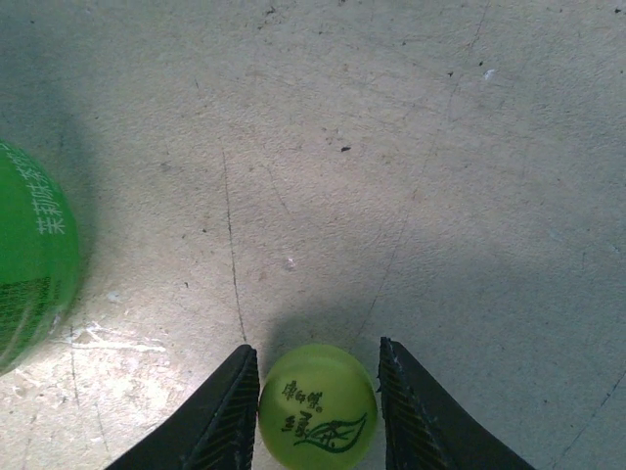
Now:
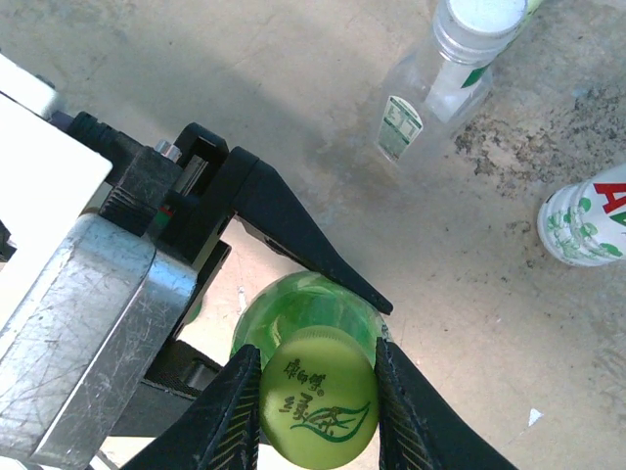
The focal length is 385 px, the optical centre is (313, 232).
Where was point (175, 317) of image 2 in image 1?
moved
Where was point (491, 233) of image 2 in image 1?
out of view
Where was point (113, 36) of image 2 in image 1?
out of view
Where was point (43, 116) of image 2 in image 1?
moved
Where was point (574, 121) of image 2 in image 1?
out of view
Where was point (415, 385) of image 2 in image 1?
on the gripper
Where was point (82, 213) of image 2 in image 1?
out of view
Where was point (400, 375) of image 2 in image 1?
on the gripper
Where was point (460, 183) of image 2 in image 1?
out of view
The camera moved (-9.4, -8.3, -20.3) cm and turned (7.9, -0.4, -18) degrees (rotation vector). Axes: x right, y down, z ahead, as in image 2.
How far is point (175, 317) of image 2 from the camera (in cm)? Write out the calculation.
In image 1: it moved, so can't triangulate
Depth ~ 7.0 cm
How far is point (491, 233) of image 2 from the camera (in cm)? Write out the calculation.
In image 1: out of view, so can't triangulate
Depth ~ 32.3 cm
